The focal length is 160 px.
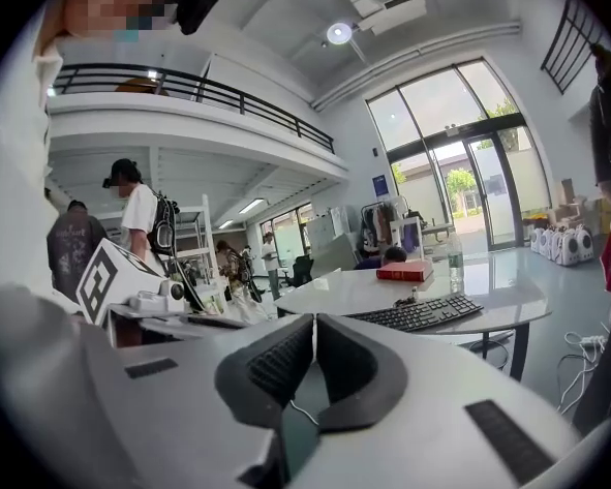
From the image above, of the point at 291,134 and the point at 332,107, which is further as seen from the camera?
the point at 332,107

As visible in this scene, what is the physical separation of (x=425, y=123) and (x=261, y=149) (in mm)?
3538

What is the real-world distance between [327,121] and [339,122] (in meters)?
0.420

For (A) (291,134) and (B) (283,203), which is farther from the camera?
(B) (283,203)

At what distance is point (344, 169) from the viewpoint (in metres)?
3.555

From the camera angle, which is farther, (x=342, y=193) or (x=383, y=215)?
(x=342, y=193)

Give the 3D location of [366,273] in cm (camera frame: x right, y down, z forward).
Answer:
(41.5, 20.0, 102.0)

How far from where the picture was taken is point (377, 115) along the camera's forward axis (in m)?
3.038

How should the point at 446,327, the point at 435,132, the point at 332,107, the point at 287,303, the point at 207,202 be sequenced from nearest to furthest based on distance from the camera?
1. the point at 446,327
2. the point at 287,303
3. the point at 207,202
4. the point at 435,132
5. the point at 332,107

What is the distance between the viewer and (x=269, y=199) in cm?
458.7

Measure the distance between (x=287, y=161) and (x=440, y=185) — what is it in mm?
3147

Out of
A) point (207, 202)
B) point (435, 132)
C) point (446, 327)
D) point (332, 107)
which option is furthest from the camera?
point (332, 107)

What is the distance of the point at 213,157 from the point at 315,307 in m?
2.835

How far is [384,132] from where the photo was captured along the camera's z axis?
306.7 centimetres

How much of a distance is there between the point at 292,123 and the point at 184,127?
7.321 ft

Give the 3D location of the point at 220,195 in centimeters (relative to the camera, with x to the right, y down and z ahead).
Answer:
(-217.2, -122.1, 366.6)

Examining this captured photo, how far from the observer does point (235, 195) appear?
3866 mm

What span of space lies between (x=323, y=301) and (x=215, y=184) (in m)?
3.517

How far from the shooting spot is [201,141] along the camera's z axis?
149.0 cm

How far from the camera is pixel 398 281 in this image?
71.9cm

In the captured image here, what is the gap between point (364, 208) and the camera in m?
3.311

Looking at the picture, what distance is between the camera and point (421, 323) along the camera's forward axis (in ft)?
1.124

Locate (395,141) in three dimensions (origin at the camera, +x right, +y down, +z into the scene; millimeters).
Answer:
(2095, -2437, 2944)
